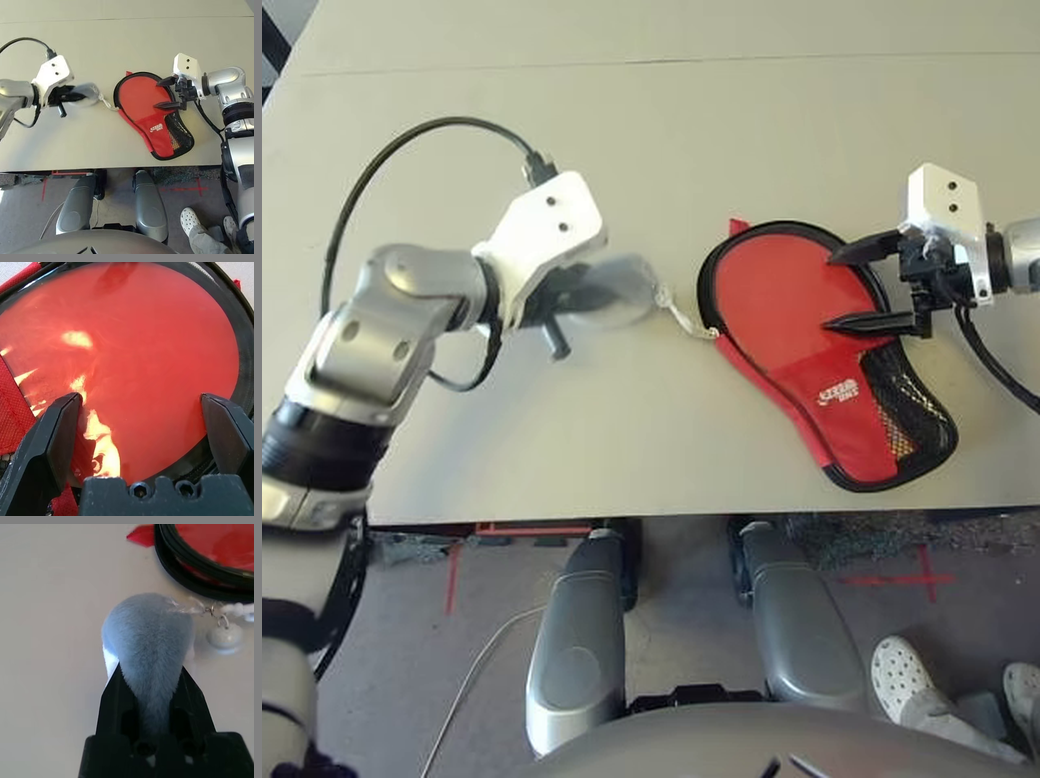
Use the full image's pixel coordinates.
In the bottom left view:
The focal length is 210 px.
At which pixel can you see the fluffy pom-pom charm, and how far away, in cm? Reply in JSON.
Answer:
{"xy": [146, 637], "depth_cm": 9.7}

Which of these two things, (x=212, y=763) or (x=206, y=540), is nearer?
(x=212, y=763)

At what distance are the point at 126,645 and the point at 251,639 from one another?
0.106 meters

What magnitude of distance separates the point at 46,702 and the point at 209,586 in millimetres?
163

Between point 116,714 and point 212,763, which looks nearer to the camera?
point 212,763

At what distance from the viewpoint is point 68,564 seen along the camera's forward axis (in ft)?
0.721

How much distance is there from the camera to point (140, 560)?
19.9cm

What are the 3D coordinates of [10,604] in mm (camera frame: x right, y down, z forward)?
(-122, -48, 222)

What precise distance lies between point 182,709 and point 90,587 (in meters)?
0.160

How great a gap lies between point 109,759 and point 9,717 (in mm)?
154

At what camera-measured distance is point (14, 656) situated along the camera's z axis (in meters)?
0.198

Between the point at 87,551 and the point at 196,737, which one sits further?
the point at 87,551

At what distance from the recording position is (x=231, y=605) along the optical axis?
0.156m

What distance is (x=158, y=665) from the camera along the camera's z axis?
3.59 inches

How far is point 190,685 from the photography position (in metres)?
0.090

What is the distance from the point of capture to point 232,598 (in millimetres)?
162

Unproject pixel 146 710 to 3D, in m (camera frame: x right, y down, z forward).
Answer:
(0.008, 0.024, 0.084)

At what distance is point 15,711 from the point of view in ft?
0.586
